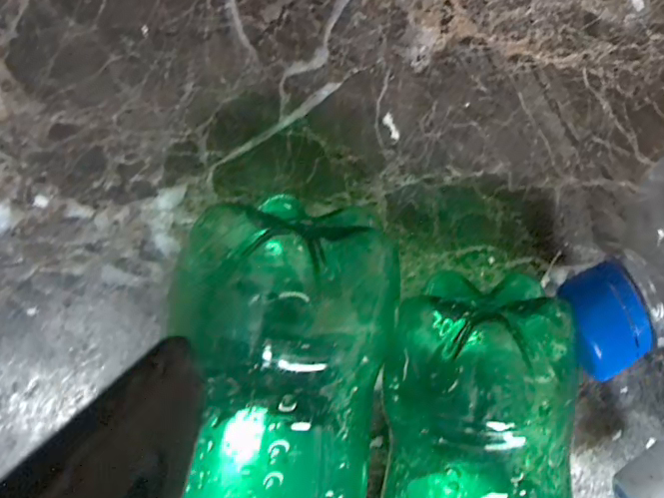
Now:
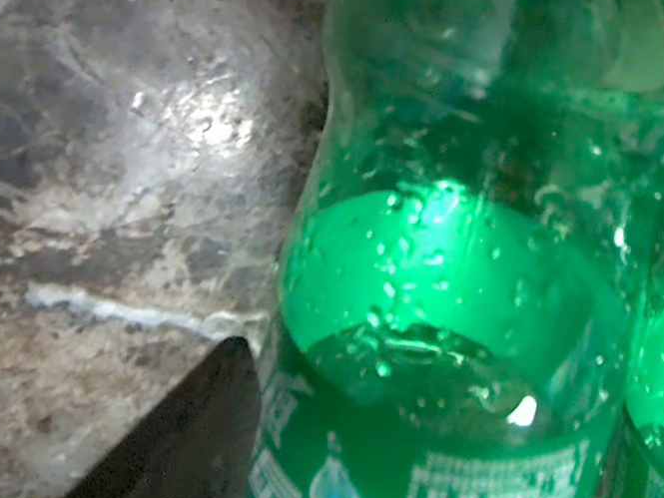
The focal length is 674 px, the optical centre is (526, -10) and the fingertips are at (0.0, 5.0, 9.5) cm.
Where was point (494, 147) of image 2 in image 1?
[258, 376]
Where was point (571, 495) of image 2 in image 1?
out of view
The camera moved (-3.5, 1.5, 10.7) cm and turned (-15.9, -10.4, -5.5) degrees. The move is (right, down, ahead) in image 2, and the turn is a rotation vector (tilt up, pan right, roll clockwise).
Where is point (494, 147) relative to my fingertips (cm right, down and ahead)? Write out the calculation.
In image 1: (258, 376)
Lens distortion: small
With the camera's turn undone = (258, 376) rotated by (15.9, 10.4, 5.5) degrees = (389, 127)
Parallax in x = 389 − 494 = -105 px
Pixels from centre = 389 − 526 = -137 px
Depth = (focal length × move right − pixels from centre × move ahead) ÷ parallax = (674 × (-3.5) − (-137) × 10.7) ÷ (-105) = (-2359 − (-1465.9)) ÷ (-105) = -893.1 ÷ (-105) = 8.5 cm
Right of the camera = (x − centre x) × depth ÷ focal length = (494 − 526) × 8.5 ÷ 674 = -0.4 cm
Down from the camera = (y − centre y) × depth ÷ focal length = (147 − (-10)) × 8.5 ÷ 674 = 2.0 cm
Offset = (right, down, depth) − fingertips = (-0.4, 2.0, 8.5) − (0.0, 5.0, 9.5) = (-0.4, -3.0, -1.0) cm
Between the fingers? no
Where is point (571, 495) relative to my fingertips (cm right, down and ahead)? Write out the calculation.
In image 1: out of view, so can't triangulate
Estimated depth ≈ 9.8 cm
Right of the camera ≈ 0.7 cm
Down from the camera ≈ 6.9 cm
Offset = (right, down, depth) − fingertips = (0.7, 6.9, 9.8) − (0.0, 5.0, 9.5) = (0.7, 1.9, 0.3) cm
Between the fingers? maybe
